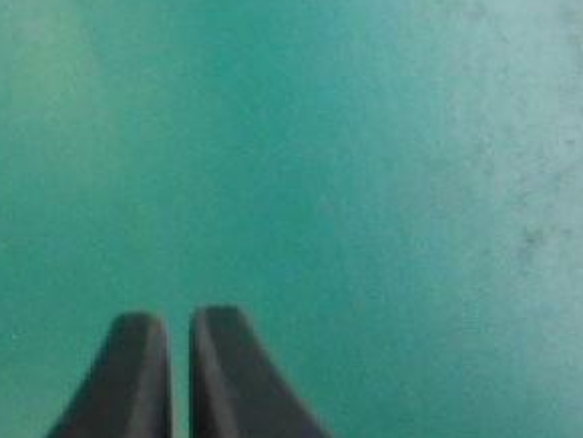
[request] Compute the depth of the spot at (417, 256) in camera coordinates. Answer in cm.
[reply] That's 30.0 centimetres.
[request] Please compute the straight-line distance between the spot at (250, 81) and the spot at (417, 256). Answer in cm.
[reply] Around 7.6 centimetres, point to point.
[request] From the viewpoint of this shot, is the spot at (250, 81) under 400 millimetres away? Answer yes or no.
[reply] yes
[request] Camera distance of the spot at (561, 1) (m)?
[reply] It's about 0.301 metres away.
